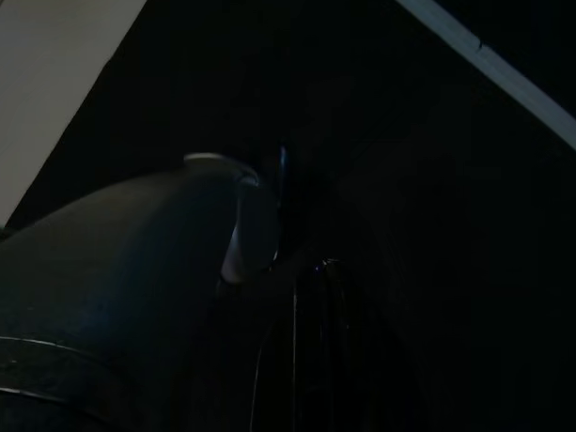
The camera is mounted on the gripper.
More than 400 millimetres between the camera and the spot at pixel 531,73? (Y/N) Y.
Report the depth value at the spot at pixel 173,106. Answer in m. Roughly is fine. Roughly 0.55 metres from the viewpoint.
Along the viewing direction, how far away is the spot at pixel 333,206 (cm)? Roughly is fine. Maybe 53 centimetres.
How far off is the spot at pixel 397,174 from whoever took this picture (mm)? Estimated at 518 millimetres.
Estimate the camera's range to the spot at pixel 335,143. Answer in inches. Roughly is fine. It's 21 inches away.
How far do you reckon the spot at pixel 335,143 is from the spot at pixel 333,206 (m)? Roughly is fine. Straight line: 0.09 metres.
